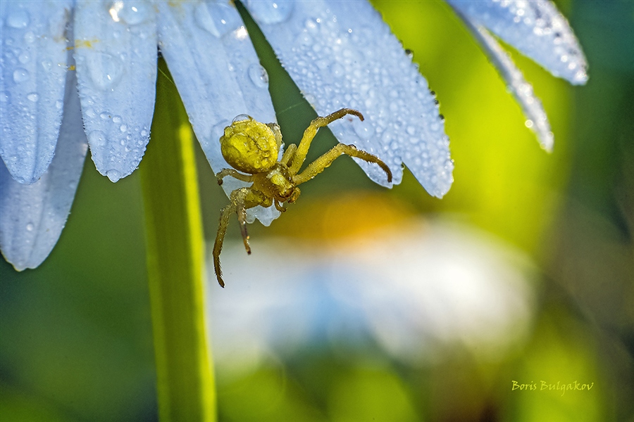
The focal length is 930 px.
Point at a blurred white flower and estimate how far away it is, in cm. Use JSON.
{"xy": [374, 296], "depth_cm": 10.9}
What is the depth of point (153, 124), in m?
0.07
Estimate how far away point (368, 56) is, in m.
0.08
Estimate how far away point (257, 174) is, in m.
0.08
